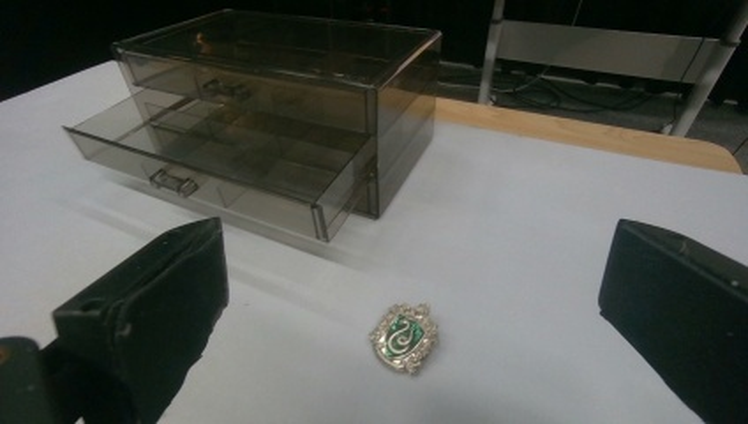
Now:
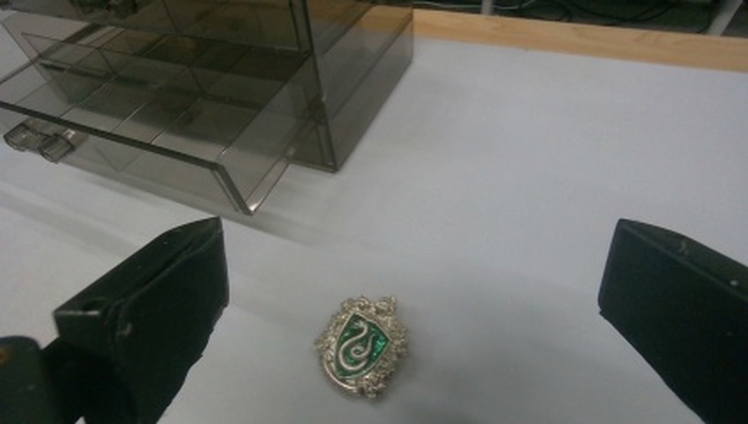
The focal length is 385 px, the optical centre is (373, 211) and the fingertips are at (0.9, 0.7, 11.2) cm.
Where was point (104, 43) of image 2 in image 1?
[211, 114]
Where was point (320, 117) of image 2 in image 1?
[373, 178]
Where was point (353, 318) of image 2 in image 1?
[399, 317]
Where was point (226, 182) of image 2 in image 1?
[319, 218]
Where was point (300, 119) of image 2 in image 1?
[358, 178]
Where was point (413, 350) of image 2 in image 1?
[440, 343]
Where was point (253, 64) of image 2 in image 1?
[327, 138]
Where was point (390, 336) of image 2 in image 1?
[425, 330]
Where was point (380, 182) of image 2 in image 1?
[411, 228]
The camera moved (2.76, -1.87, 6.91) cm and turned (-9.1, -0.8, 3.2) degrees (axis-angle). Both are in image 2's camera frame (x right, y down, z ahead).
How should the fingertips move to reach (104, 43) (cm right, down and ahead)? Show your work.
Same point in image 1: (211, 114)
Lens distortion: small
With the camera's turn undone = (211, 114) rotated by (9.1, 0.8, -3.2) degrees = (202, 56)
Disparity in x = 202 - 104 = 98 px
Pixels from centre = 202 - 373 = -171 px
Depth = (focal length × move right - pixels from centre × move ahead) / disparity = (385 × 2.76 - (-171) × 6.91) / 98 = (1062.6 - (-1181.61)) / 98 = 2244.21 / 98 = 22.9 cm
Right of the camera ≈ -16.2 cm
Down from the camera ≈ -10.1 cm
Offset = (right, down, depth) - fingertips = (-16.2, -10.1, 22.9) - (0.9, 0.7, 11.2) = (-17.1, -10.8, 11.7) cm
Would the fingertips close on that exact spot? no
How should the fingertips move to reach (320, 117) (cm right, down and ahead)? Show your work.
Same point in image 1: (373, 178)
Lens distortion: small
With the camera's turn undone = (373, 178) rotated by (9.1, 0.8, -3.2) degrees = (375, 115)
Disparity in x = 375 - 320 = 55 px
Pixels from centre = 375 - 373 = 2 px
Depth = (focal length × move right - pixels from centre × move ahead) / disparity = (385 × 2.76 - 2 × 6.91) / 55 = (1062.6 - 13.82) / 55 = 1048.78 / 55 = 19.1 cm
Right of the camera = (x - centre x) × depth / focal length = (320 - 373) × 19.1 / 385 = -2.6 cm
Down from the camera = (y - centre y) × depth / focal length = (117 - 211) × 19.1 / 385 = -4.7 cm
Offset = (right, down, depth) - fingertips = (-2.6, -4.7, 19.1) - (0.9, 0.7, 11.2) = (-3.5, -5.4, 7.9) cm
Would the fingertips close on that exact spot? no
